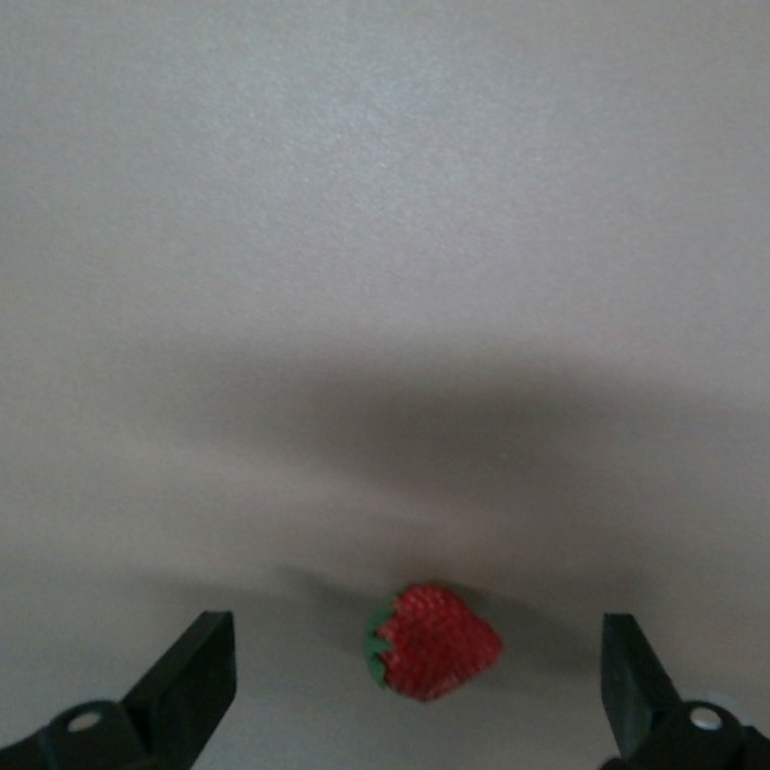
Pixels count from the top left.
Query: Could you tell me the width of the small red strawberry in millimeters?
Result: 31
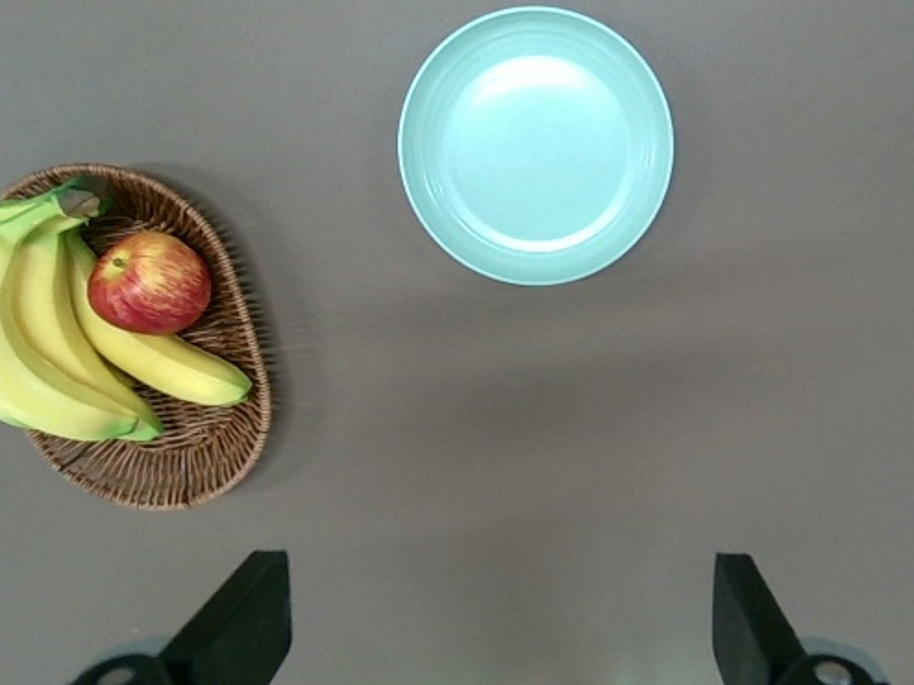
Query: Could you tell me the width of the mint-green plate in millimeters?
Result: 198
